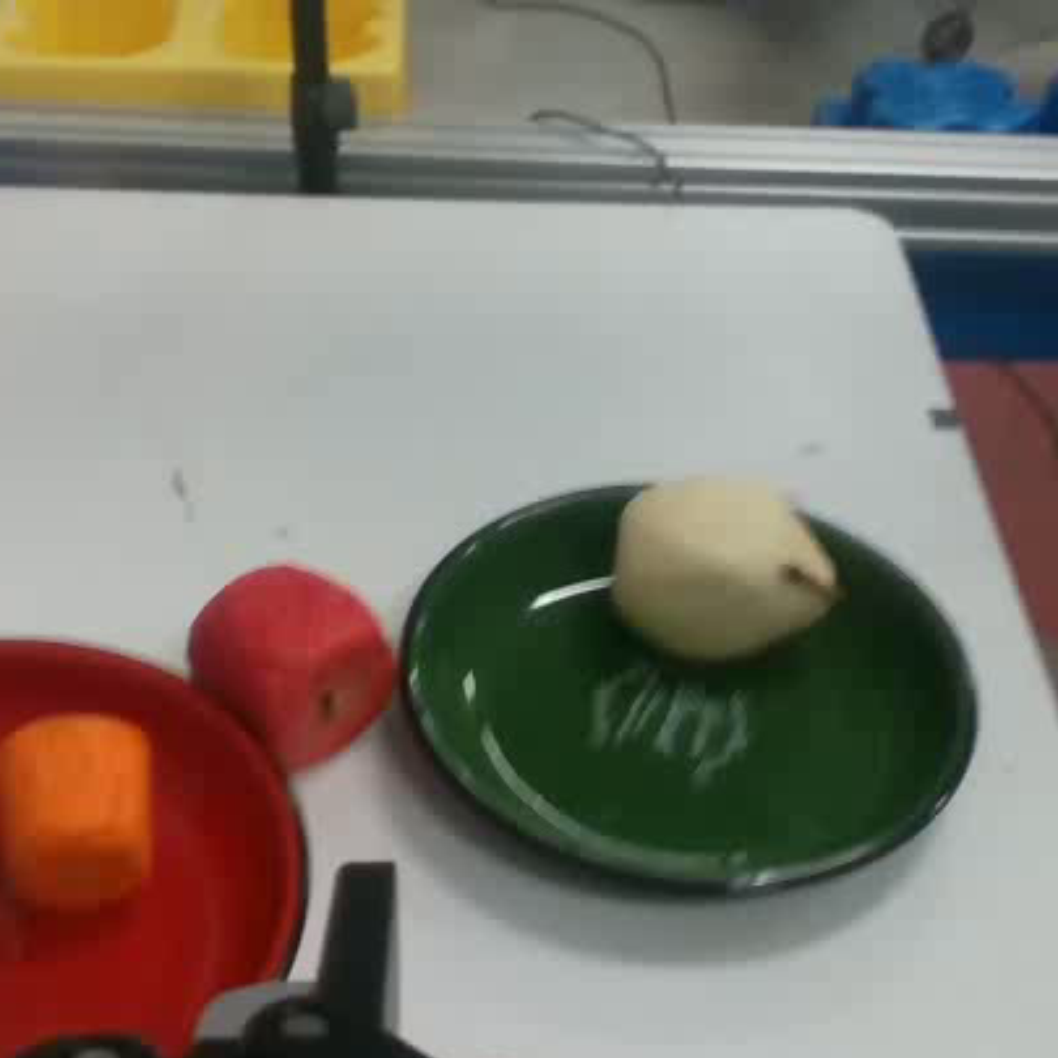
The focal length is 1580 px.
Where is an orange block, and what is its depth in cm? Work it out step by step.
Pixel: (71, 771)
Edges: (70, 714), (70, 907)
Size in the image = 907 - 714 = 193 px
Real size ≈ 6.6 cm
Distance from the camera = focal length · real size / size in the image = 1580 · 6.6 / 193 = 54.0 cm
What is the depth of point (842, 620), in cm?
64.3
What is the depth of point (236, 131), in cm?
94.6
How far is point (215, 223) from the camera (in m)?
0.876
